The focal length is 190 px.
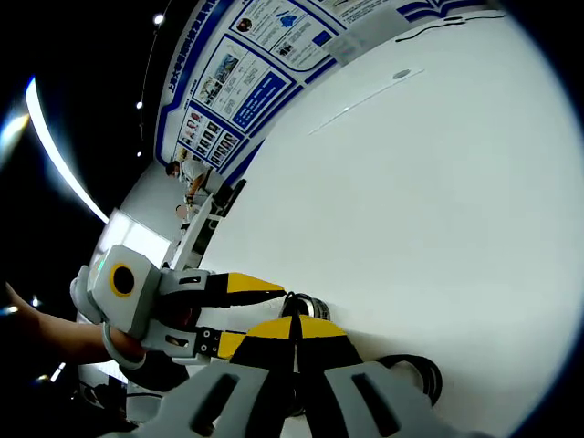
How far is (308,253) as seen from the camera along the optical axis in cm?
19.7

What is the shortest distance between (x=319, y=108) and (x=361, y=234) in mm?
474

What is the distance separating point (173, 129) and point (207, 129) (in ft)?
2.689

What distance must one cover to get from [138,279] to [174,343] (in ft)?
0.200

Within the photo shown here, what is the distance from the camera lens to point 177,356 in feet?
0.341

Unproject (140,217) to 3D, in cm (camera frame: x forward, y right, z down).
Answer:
(336.3, -352.0, -18.0)

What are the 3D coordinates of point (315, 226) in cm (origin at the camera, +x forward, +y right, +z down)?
(21.3, 2.2, 0.1)

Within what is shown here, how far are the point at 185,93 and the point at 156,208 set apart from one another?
2.748 meters

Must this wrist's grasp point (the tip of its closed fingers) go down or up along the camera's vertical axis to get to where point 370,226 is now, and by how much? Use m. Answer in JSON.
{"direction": "up", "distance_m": 0.061}

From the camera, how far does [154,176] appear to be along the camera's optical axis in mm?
3632

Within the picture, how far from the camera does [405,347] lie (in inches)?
3.21

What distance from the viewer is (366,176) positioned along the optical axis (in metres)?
0.188

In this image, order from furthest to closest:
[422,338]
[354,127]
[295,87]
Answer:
[295,87]
[354,127]
[422,338]

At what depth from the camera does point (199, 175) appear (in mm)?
2014

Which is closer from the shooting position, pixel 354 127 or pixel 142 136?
pixel 354 127

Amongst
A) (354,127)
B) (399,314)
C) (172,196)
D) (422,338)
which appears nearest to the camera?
(422,338)

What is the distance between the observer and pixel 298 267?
198 millimetres

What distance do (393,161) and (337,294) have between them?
0.135 meters

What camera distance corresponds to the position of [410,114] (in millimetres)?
176

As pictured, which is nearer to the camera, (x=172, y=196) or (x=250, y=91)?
(x=250, y=91)

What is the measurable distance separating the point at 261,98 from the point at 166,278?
8.085ft

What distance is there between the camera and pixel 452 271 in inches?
3.28

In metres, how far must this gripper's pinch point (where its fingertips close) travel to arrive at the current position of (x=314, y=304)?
0.012

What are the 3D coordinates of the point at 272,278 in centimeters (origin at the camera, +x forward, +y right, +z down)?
(22.4, -2.8, 6.4)

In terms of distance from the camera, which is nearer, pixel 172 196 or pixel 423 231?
pixel 423 231

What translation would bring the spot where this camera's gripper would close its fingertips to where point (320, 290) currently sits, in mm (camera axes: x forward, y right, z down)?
(33, 18, -6)

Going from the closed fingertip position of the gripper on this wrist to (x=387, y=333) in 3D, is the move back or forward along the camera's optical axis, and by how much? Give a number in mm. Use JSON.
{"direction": "back", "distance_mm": 30}
